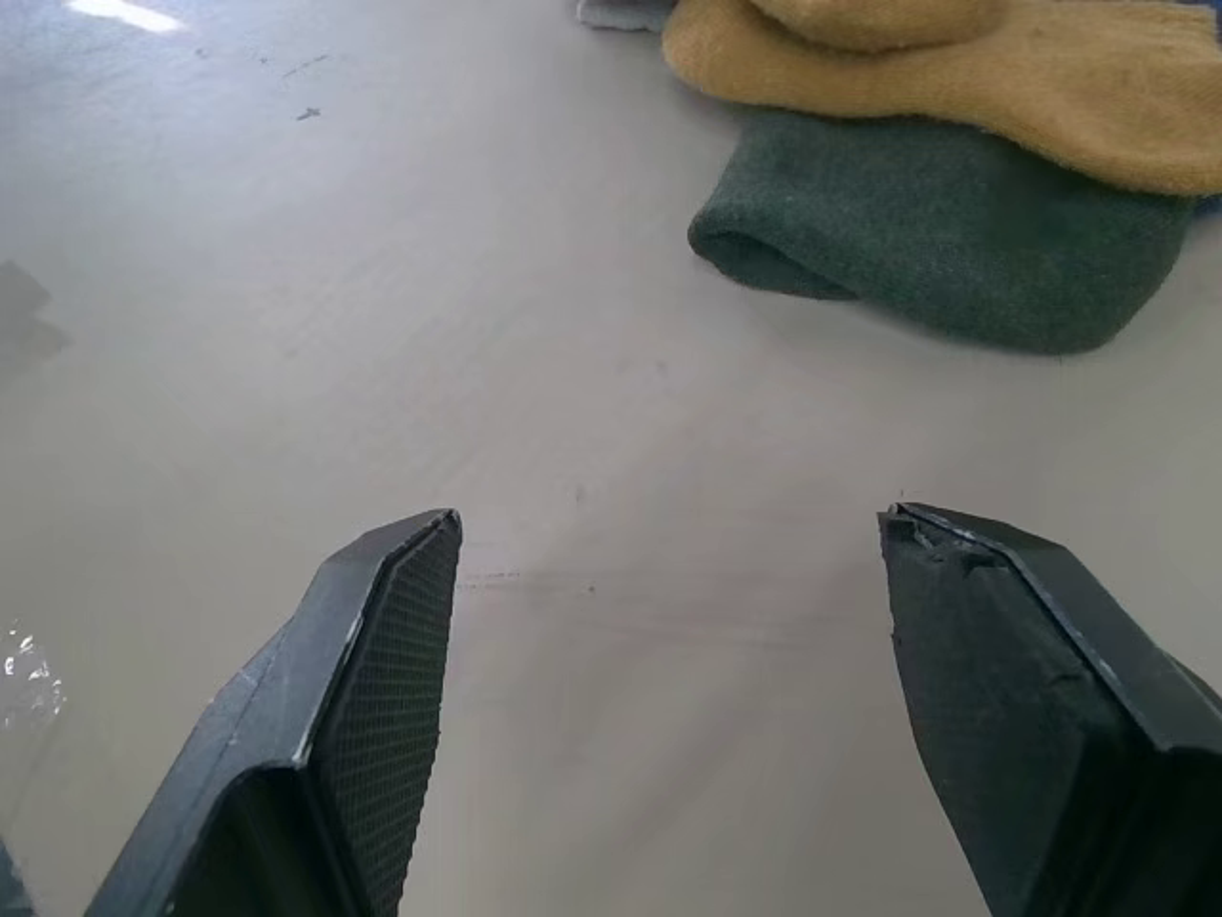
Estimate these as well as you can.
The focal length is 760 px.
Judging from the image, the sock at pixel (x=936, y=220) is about 10.6 cm long.
